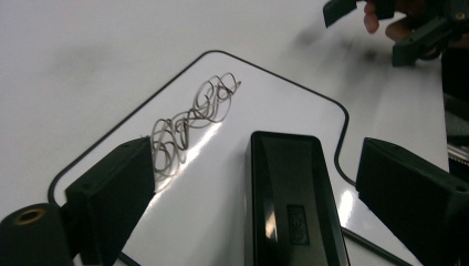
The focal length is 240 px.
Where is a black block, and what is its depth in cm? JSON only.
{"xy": [293, 200], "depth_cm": 13.5}
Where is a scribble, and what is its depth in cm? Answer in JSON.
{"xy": [190, 119], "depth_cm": 20.0}
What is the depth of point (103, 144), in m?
0.176
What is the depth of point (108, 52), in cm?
24.6
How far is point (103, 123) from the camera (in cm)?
19.1
